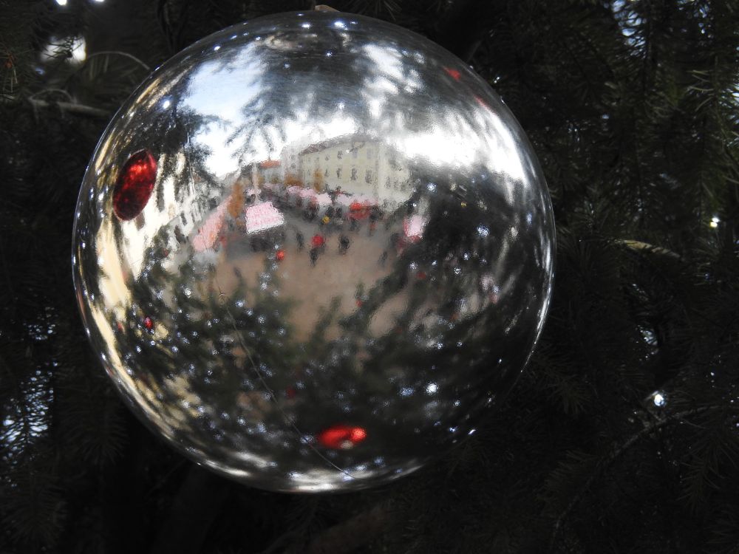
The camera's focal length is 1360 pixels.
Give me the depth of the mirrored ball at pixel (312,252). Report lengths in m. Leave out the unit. 0.532
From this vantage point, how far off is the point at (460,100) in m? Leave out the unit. 0.574
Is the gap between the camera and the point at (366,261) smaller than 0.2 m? nope
